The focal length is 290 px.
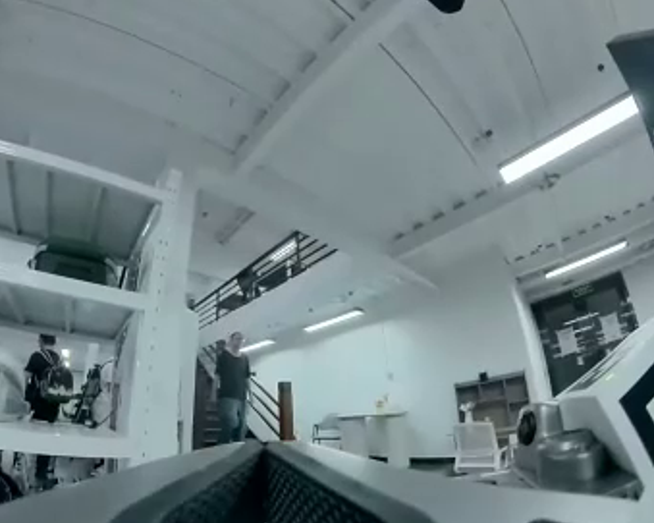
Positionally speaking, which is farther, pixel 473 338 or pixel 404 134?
pixel 473 338

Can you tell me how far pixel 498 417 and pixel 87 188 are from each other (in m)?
4.125

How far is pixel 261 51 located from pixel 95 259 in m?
1.426

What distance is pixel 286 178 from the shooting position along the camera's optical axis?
93.25 inches

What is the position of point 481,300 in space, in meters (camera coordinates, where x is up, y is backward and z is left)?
(-0.456, -3.711, -2.024)

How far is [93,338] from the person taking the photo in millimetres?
983

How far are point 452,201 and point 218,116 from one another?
2244 mm

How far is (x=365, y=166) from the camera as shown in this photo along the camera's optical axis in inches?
93.70

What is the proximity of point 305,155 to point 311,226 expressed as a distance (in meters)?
0.609

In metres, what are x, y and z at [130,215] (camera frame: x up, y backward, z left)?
(0.208, -0.990, 0.767)

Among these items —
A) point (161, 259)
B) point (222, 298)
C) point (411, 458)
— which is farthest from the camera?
point (222, 298)

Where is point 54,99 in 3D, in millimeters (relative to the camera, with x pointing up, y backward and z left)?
(1082, -1206, 1568)

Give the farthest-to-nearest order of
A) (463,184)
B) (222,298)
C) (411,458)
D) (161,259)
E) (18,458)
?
1. (222,298)
2. (411,458)
3. (463,184)
4. (18,458)
5. (161,259)

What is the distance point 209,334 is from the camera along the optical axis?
5.515m

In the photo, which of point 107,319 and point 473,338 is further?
point 473,338

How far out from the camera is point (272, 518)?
3.18 inches

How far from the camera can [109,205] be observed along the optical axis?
921mm

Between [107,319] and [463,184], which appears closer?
[107,319]

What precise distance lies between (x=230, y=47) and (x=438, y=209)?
2338 millimetres

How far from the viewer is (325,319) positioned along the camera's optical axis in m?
4.903

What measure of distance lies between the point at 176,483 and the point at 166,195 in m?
1.078

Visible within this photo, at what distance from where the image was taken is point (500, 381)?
3137 millimetres

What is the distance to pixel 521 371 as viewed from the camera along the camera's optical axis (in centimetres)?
304.6
